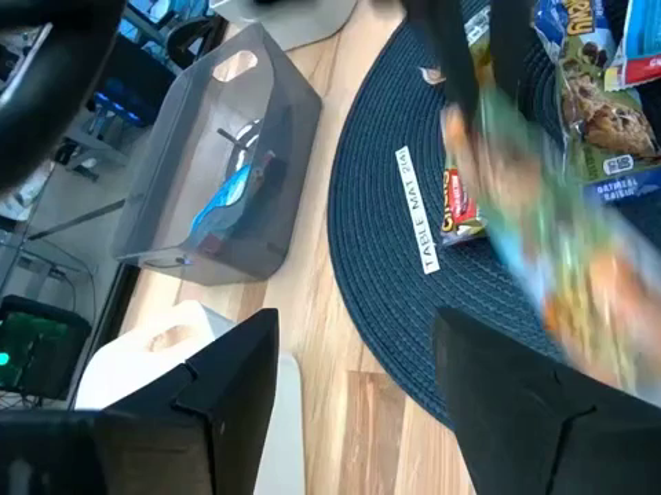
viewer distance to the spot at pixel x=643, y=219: 19 cm
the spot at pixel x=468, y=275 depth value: 24 cm
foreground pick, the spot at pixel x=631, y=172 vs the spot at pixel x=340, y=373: the spot at pixel x=631, y=172
